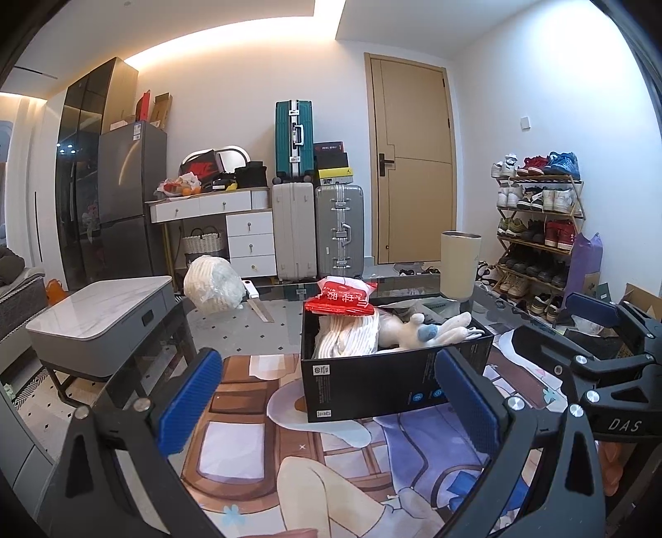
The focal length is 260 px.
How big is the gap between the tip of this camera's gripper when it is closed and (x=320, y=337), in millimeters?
100

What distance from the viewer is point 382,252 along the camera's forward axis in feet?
7.750

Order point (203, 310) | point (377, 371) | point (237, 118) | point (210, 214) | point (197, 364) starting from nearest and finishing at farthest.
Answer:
1. point (197, 364)
2. point (377, 371)
3. point (203, 310)
4. point (210, 214)
5. point (237, 118)

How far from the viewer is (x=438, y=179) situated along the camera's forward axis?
7.261 feet

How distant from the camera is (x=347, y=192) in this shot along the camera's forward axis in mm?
1676

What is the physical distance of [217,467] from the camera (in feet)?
0.475

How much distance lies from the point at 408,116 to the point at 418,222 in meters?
1.056

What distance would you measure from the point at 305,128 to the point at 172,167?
1.301 meters

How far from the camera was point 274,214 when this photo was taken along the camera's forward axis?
169.0cm

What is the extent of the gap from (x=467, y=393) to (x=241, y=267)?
1842 millimetres

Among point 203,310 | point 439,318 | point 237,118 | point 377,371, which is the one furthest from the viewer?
point 237,118

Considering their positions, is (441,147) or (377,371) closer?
(377,371)

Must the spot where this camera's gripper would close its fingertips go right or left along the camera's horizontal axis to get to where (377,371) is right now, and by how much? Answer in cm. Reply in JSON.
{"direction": "right", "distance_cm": 3.8}

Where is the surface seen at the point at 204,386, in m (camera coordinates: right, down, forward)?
(-0.049, 0.044, 0.085)

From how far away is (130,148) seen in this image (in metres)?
1.316

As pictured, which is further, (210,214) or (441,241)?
(210,214)

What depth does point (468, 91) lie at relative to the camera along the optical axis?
172.7cm

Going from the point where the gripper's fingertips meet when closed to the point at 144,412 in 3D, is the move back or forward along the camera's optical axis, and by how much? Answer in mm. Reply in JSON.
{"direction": "back", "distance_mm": 76}

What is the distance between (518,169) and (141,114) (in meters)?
2.913

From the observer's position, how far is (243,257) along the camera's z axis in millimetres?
1757

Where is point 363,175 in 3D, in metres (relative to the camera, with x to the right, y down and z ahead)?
(0.308, -0.884, 2.125)

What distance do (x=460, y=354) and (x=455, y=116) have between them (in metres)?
2.805

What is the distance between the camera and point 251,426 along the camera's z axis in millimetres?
195

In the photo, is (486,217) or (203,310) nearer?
(203,310)

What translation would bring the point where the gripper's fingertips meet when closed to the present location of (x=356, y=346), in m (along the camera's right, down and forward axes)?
(0.023, 0.027, 0.082)

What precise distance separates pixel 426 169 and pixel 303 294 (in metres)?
2.184

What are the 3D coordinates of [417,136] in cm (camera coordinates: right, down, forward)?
(83.9, -132.0, 206.4)
